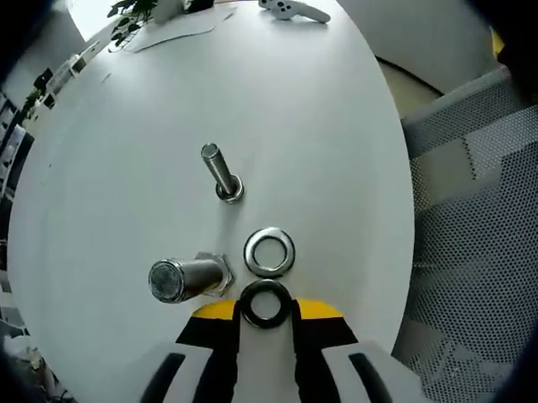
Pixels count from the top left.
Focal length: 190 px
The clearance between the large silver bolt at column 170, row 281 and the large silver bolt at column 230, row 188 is 36 mm.
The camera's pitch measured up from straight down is 18 degrees.
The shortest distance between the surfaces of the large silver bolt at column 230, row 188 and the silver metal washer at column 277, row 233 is 25 mm.
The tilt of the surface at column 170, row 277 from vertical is 80 degrees.
